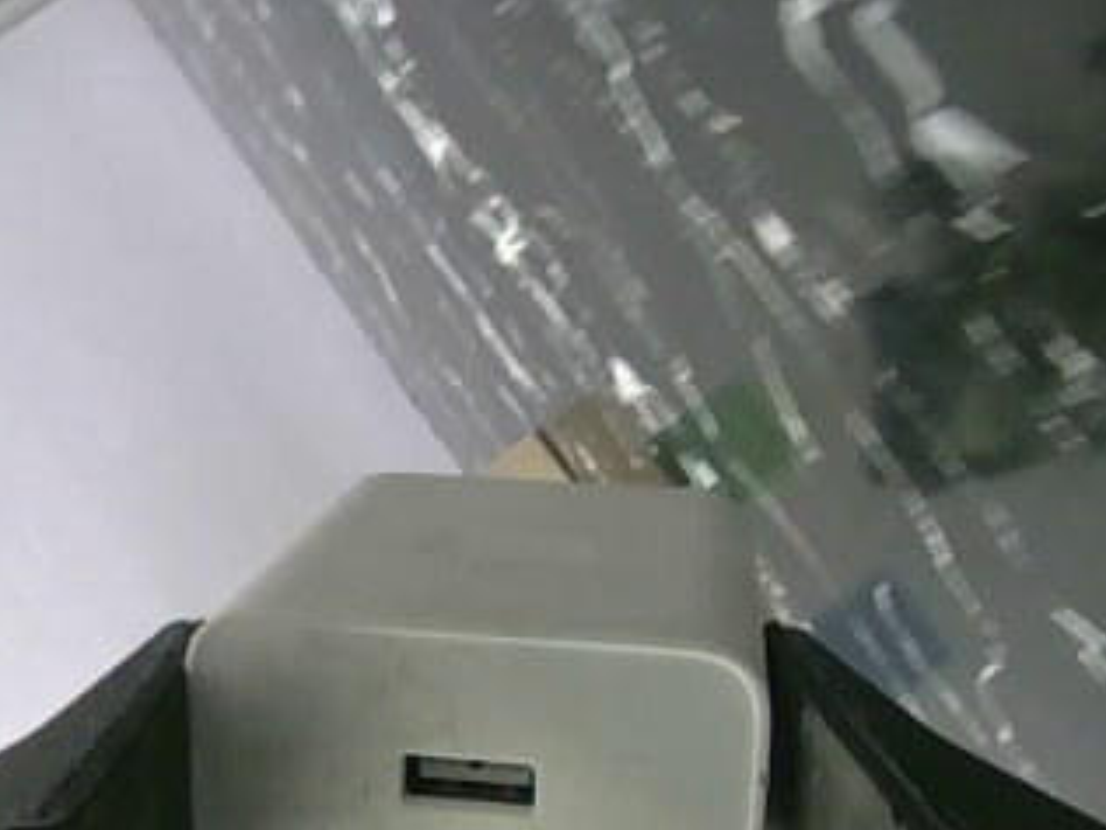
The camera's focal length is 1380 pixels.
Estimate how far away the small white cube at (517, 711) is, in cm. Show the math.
Real size ≈ 5.0 cm
Opposite edges: (191, 695), (768, 725)
Apparent size = sqrt((768 - 191)^2 + (725 - 695)^2) = 578 px
Distance from the camera = focal length * real size / apparent size = 1380 * 5.0 / 578 = 11.9 cm
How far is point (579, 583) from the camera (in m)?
0.130
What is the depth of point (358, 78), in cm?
40.5
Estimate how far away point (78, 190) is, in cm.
85.2
